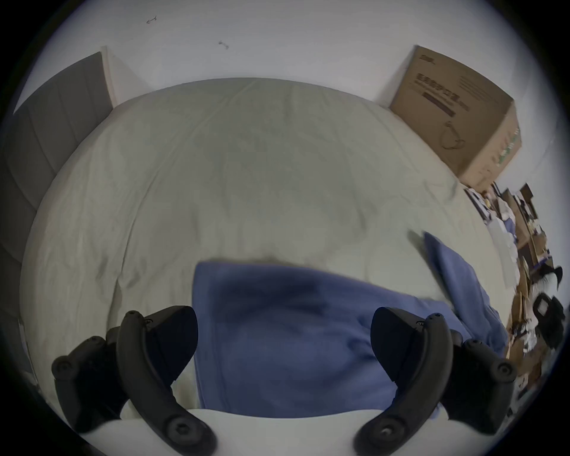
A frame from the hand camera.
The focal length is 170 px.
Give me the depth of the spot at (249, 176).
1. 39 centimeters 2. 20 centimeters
2
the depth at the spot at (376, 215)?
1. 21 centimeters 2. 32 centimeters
1
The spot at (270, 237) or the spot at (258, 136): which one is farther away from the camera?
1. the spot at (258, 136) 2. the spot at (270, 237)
1
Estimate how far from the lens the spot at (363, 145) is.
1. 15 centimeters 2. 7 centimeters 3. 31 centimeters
3
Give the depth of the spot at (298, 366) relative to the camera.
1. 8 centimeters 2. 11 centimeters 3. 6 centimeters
2
